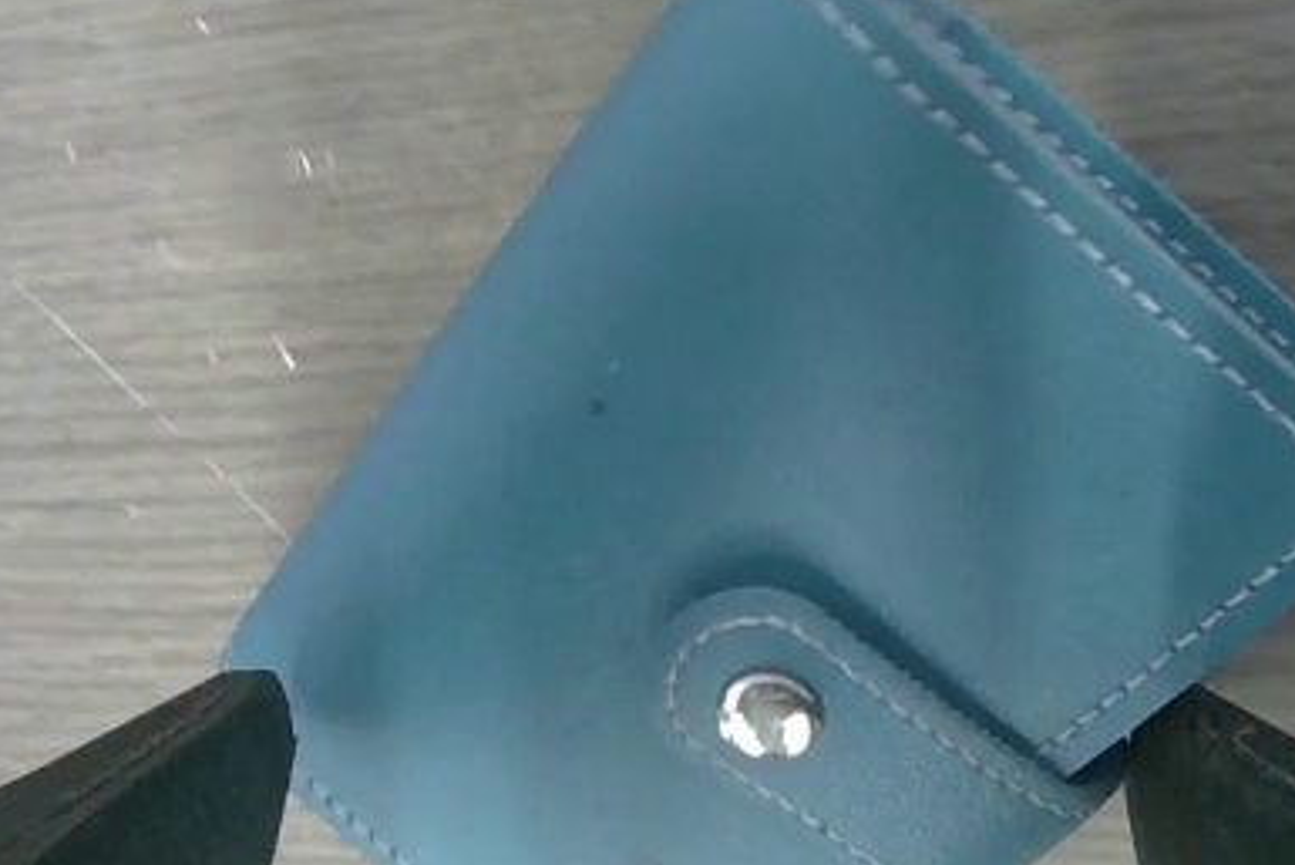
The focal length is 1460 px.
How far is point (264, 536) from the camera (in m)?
0.175
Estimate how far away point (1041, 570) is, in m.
0.122
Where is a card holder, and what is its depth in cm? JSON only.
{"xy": [866, 459], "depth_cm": 12.3}
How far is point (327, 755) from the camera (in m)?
0.154
